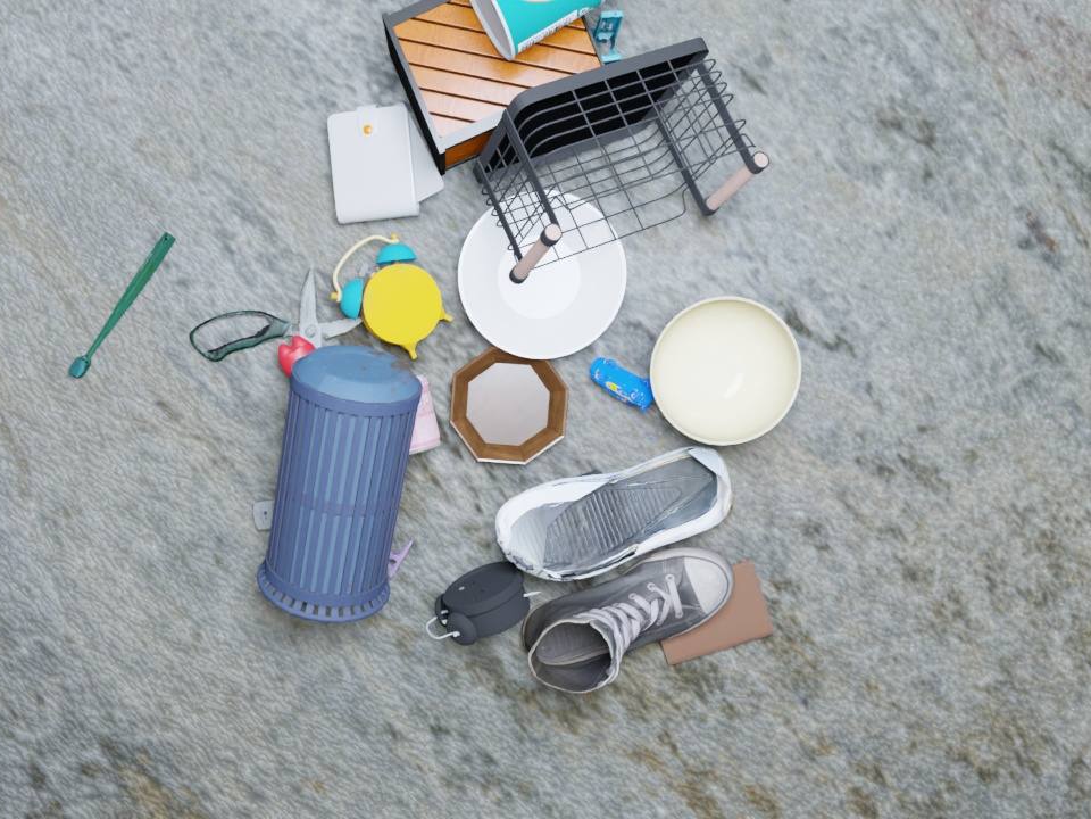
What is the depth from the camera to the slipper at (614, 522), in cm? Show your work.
Edges: (500, 548), (732, 490)
Physical size parallel to the image plane ≈ 25.5 cm
Size in pixels = sqrt((732 - 500)^2 + (548 - 490)^2) = 239 px
Focal length ≈ 1040 px
Depth = focal length * physical size / size in pixels = 1040 * 25.5 / 239 = 111.0 cm
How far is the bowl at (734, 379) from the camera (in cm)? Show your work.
Edges: (648, 370), (801, 370)
Physical size parallel to the image plane ≈ 15.9 cm
Size in pixels = 801 - 648 = 153 px
Depth = focal length * physical size / size in pixels = 1040 * 15.9 / 153 = 108.1 cm
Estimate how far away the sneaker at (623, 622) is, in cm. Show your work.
Edges: (528, 664), (732, 571)
Physical size parallel to the image plane ≈ 23.2 cm
Size in pixels = sqrt((732 - 528)^2 + (664 - 571)^2) = 224 px
Depth = focal length * physical size / size in pixels = 1040 * 23.2 / 224 = 107.7 cm
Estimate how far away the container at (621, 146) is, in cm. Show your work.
Edges: (493, 210), (744, 122)
Physical size parallel to the image plane ≈ 25.4 cm
Size in pixels = sqrt((744 - 493)^2 + (210 - 122)^2) = 266 px
Depth = focal length * physical size / size in pixels = 1040 * 25.4 / 266 = 99.3 cm
